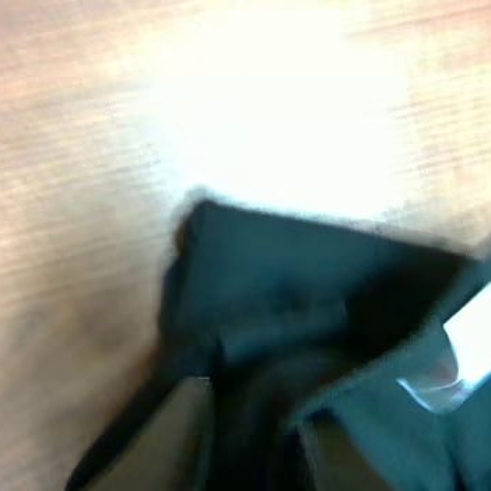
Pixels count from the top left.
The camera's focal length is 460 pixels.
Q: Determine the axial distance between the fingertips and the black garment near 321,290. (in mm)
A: Around 95 millimeters to go.
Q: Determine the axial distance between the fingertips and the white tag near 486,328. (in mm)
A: Around 67 millimeters to go.
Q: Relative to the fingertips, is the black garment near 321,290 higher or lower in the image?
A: The black garment near 321,290 is higher in the image.
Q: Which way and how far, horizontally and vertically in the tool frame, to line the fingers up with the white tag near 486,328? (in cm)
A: Move the gripper 8.8 centimeters right and 3.1 centimeters down.
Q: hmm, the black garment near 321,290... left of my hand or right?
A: For the black garment near 321,290, it's right.
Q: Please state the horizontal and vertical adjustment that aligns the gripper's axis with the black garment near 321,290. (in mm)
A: Shift 30 millimeters right and 33 millimeters down.
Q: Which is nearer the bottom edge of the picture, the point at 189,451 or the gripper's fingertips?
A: The point at 189,451 is closer to the bottom edge than the gripper's fingertips.
